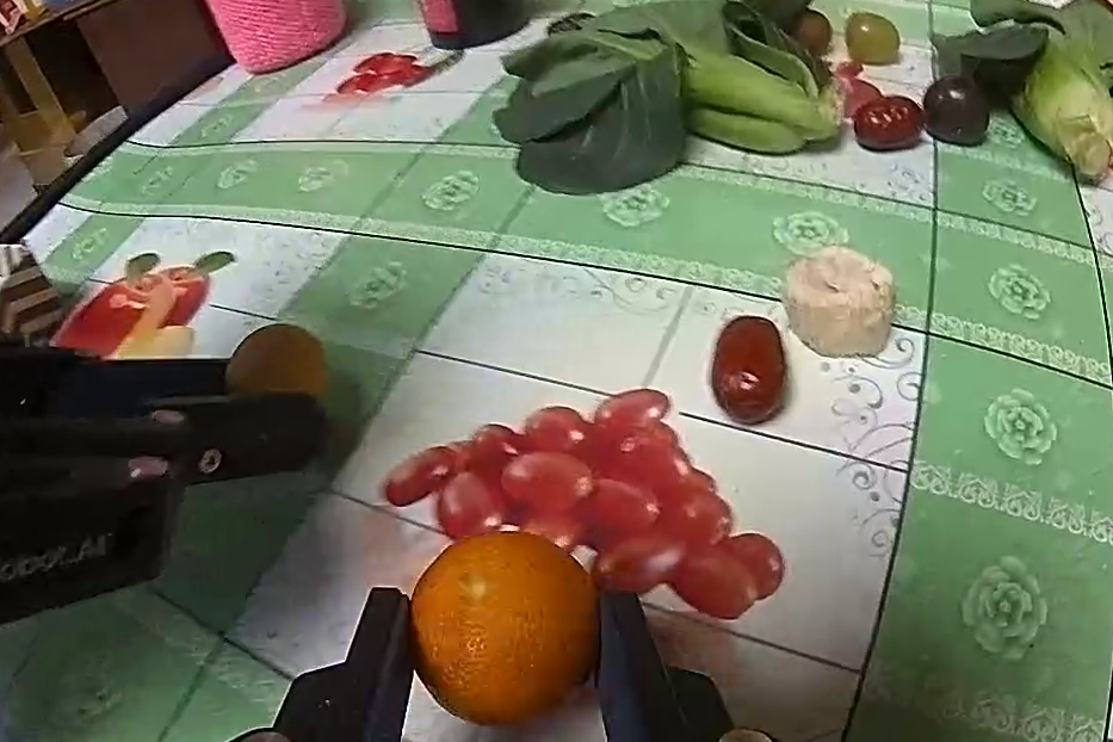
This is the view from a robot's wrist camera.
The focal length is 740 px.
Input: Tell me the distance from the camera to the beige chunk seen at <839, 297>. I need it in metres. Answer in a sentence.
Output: Relative to the camera, the beige chunk seen at <839, 297> sits at a depth of 0.16 meters.
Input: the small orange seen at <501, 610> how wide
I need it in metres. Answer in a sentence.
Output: The true width of the small orange seen at <501, 610> is 0.03 meters.
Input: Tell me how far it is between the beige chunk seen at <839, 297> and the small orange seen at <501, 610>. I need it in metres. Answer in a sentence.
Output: Measured in 3D, the distance from the beige chunk seen at <839, 297> to the small orange seen at <501, 610> is 0.11 meters.
